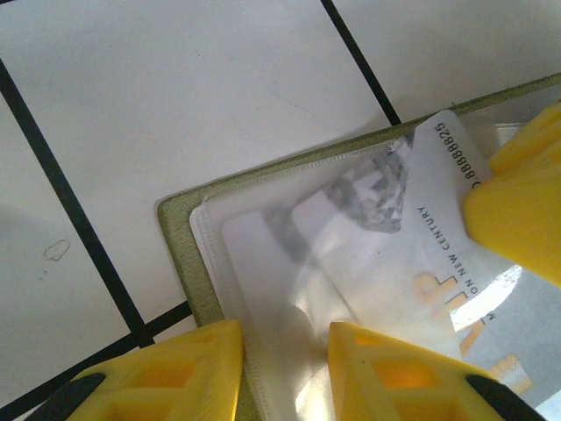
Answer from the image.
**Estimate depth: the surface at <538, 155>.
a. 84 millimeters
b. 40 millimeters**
a. 84 millimeters

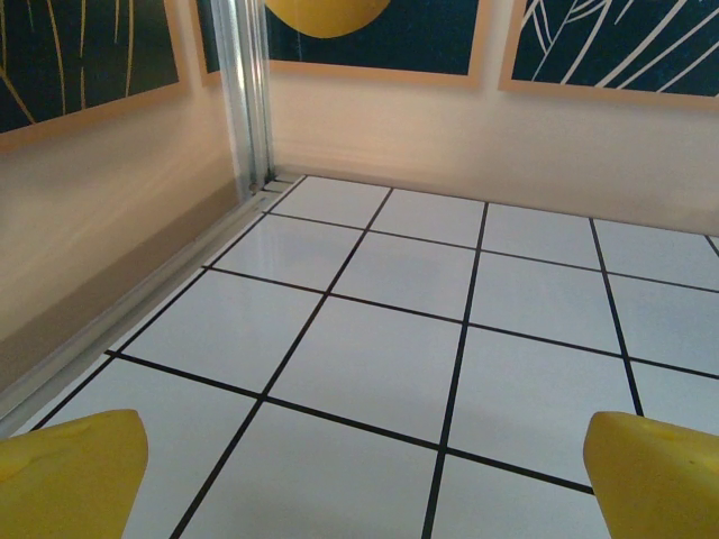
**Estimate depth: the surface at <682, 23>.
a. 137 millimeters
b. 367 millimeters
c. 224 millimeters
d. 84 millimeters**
b. 367 millimeters

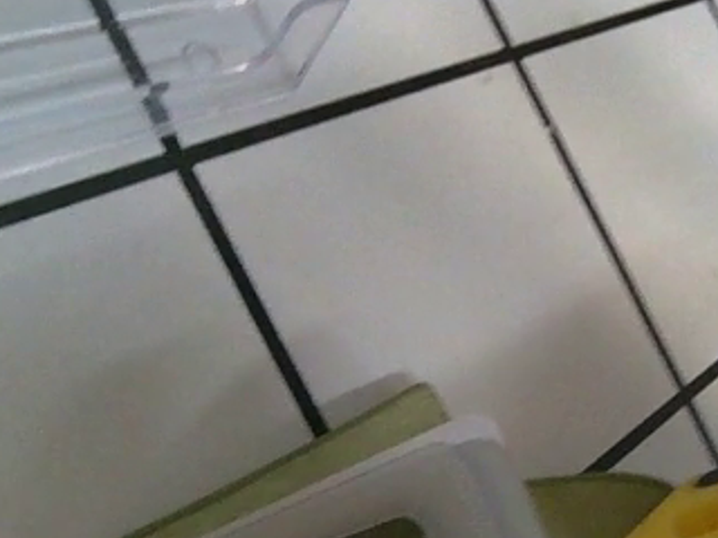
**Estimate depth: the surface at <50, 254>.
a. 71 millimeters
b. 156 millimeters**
b. 156 millimeters

